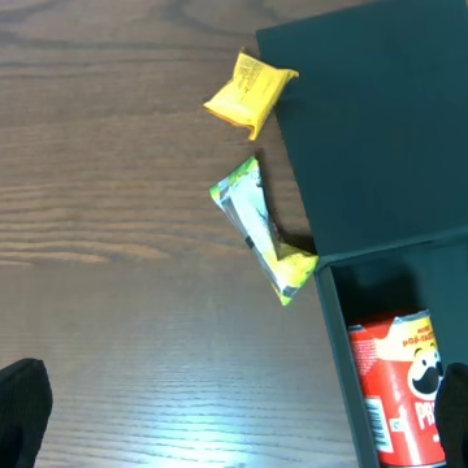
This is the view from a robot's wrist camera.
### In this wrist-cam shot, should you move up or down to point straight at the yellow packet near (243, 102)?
Up

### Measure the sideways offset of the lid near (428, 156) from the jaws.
5.8 inches right

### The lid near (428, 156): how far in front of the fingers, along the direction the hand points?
About 10.0 inches

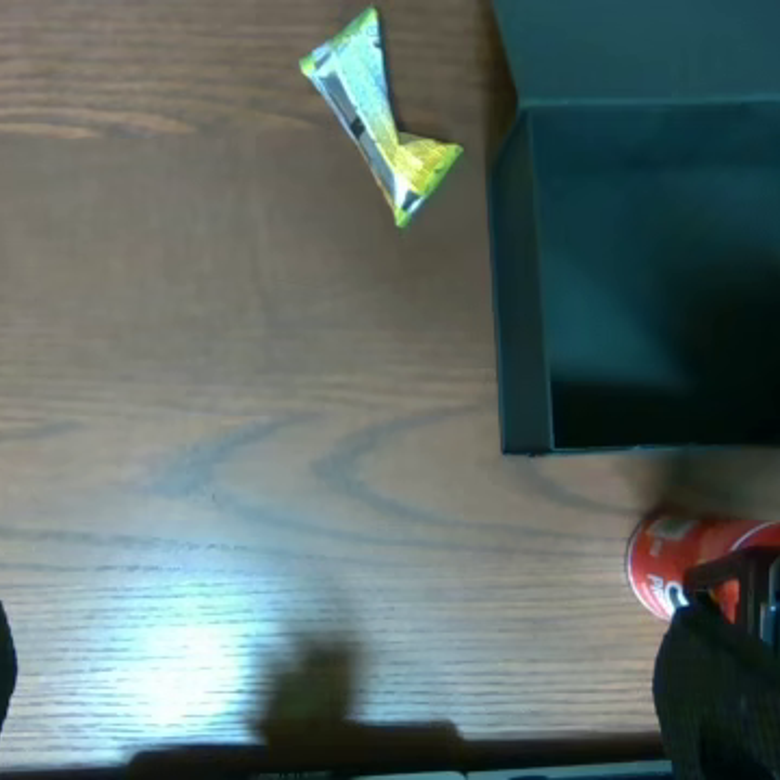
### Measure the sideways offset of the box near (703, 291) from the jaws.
9.1 inches right

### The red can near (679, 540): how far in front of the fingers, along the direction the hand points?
About 9.1 inches

